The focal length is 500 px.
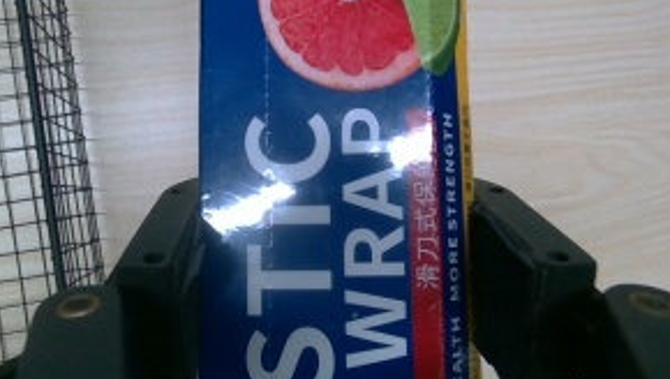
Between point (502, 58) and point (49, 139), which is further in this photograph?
point (502, 58)

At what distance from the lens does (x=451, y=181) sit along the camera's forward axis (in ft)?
0.285

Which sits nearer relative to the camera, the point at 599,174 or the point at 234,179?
the point at 234,179

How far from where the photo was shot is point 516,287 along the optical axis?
0.078 metres

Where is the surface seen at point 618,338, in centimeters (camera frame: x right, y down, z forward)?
(3.4, 1.8, 6.5)

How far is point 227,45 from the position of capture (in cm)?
8.5

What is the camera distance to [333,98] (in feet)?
0.282

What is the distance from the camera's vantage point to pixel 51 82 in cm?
23.9

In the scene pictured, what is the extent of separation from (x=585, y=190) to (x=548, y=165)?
2.8cm

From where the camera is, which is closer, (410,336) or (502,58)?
(410,336)

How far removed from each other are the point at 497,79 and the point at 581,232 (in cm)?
10.2

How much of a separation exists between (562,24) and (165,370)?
0.309m

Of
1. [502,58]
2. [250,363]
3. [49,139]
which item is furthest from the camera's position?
[502,58]

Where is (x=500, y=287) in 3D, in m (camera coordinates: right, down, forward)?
(0.026, 0.015, 0.082)

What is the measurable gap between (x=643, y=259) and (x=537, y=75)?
12.8 cm

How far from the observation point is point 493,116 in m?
0.296

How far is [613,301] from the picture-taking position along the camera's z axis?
0.232 feet

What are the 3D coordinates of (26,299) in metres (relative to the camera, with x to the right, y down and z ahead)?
(-0.156, 0.056, 0.238)

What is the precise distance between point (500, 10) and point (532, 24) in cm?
2.2

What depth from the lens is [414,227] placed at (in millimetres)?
85

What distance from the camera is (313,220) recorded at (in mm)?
84

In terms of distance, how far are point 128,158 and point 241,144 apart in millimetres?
189

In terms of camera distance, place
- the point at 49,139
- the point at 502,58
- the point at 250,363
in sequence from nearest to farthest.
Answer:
the point at 250,363 → the point at 49,139 → the point at 502,58
